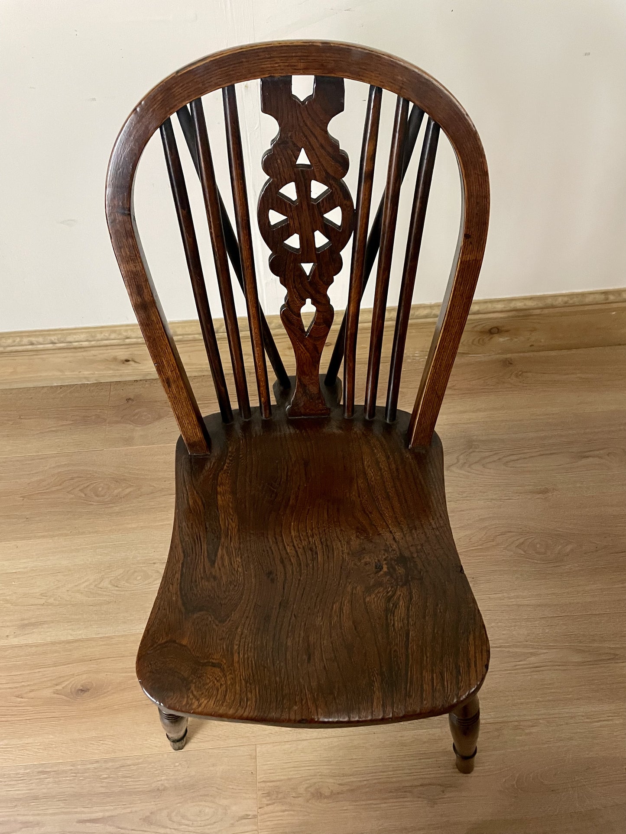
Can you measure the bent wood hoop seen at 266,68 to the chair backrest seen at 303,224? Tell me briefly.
Straight line: 0.19 meters.
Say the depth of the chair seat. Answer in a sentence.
It's 1.20 meters away.
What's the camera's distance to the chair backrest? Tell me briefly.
1.20 meters from the camera.
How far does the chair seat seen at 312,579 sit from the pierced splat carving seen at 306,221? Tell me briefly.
Somewhere around 0.40 meters.
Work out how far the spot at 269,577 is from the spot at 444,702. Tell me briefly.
~0.24 meters
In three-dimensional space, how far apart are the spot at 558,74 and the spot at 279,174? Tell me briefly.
About 0.65 meters.
